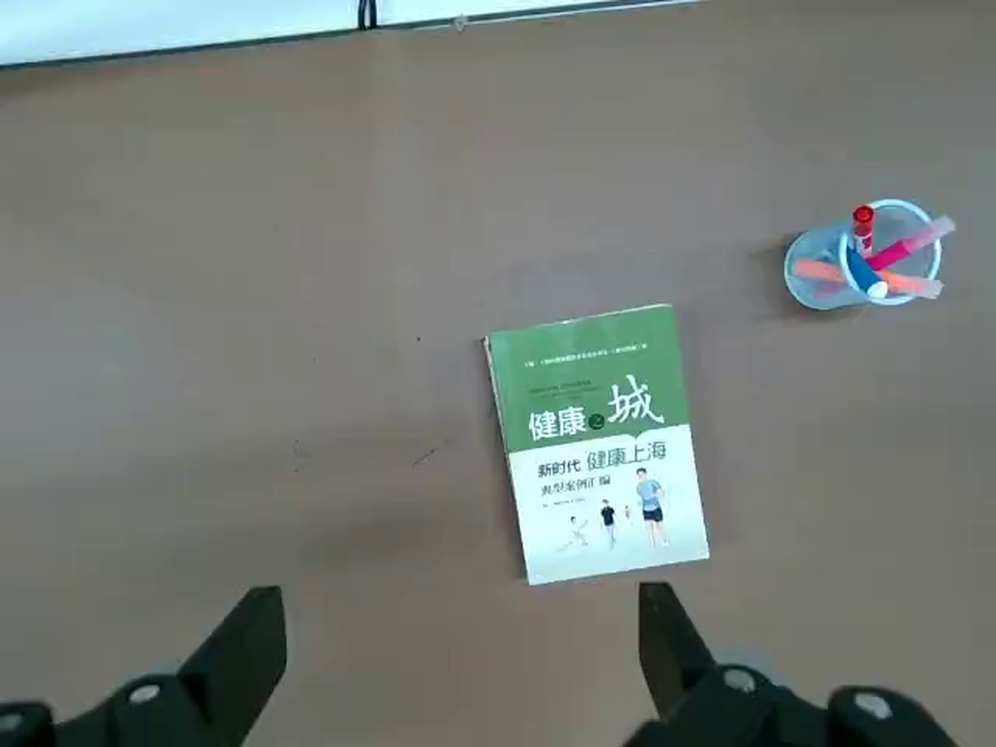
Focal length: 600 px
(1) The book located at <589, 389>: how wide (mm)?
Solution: 172mm
